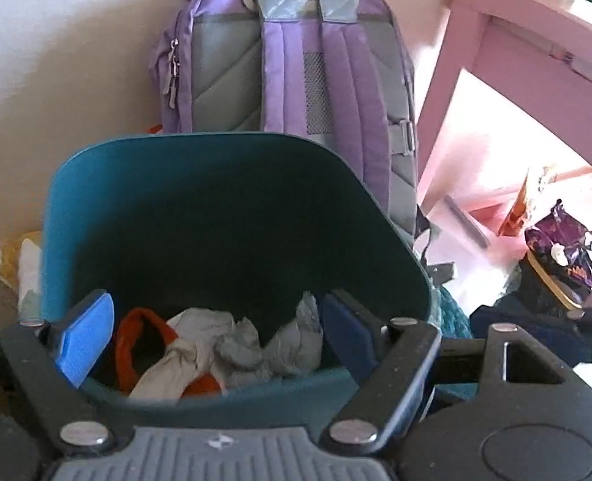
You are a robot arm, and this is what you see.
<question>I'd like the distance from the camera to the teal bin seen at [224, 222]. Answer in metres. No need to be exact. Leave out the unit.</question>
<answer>0.41</answer>
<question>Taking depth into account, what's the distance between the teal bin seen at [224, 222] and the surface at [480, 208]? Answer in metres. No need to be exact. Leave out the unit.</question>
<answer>0.82</answer>
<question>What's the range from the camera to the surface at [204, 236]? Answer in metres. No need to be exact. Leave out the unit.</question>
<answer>0.41</answer>
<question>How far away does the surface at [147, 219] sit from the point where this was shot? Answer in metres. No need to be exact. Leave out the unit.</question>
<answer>0.38</answer>
